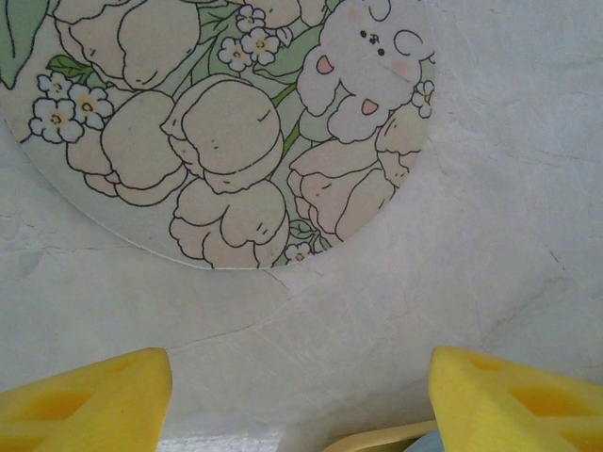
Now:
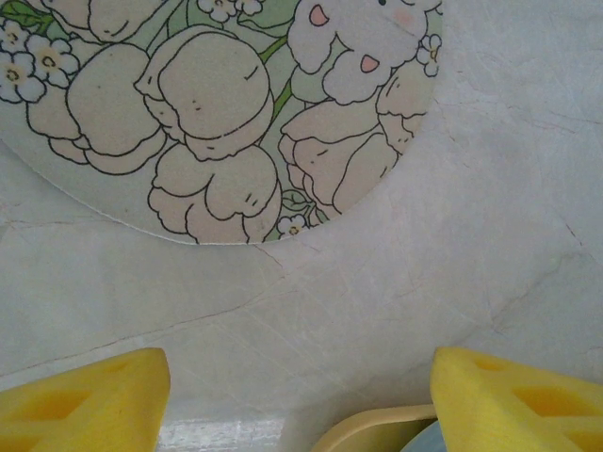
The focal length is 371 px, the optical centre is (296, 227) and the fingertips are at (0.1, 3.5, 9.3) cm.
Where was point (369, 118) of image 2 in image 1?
[369, 155]
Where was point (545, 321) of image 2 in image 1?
[531, 342]
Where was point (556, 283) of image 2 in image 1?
[541, 306]
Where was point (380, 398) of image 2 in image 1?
[377, 413]
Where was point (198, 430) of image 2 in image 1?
[208, 442]
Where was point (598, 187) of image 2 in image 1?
[579, 217]
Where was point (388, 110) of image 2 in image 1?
[386, 148]
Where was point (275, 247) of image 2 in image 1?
[282, 271]
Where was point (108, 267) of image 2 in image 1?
[132, 289]
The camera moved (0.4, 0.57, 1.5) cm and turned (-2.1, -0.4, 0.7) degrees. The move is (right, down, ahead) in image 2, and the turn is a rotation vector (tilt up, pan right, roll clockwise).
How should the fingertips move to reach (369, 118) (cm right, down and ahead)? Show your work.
In image 1: (369, 155)
Lens distortion: small
Corrected for the turn = (369, 155) rotated by (2.1, 0.4, -0.7) degrees = (371, 140)
Shift in y = 140 - 118 = 22 px
Pixels from centre = 140 - 227 = -87 px
Depth = (focal length * move down - pixels from centre * move ahead) / shift = (371 * 0.57 - (-87) * 1.5) / 22 = (211.47 - (-130.5)) / 22 = 341.97 / 22 = 15.5 cm
Right of the camera = (x - centre x) * depth / focal length = (369 - 296) * 15.5 / 371 = 3.0 cm
Down from the camera = (y - centre y) * depth / focal length = (118 - 227) * 15.5 / 371 = -4.6 cm
Offset = (right, down, depth) - fingertips = (3.0, -4.6, 15.5) - (0.1, 3.5, 9.3) = (2.9, -8.1, 6.2) cm
If I closed now, would that point be between the fingertips? no
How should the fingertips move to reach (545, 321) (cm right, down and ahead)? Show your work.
In image 1: (531, 342)
Lens distortion: small, but there's too little parallax to triangulate reliably
Estimated depth: about 19.9 cm
Right of the camera: about 13.5 cm
Down from the camera: about 5.1 cm
Offset = (right, down, depth) - fingertips = (13.5, 5.1, 19.9) - (0.1, 3.5, 9.3) = (13.4, 1.6, 10.6) cm
If I closed now, would that point be between the fingertips? no
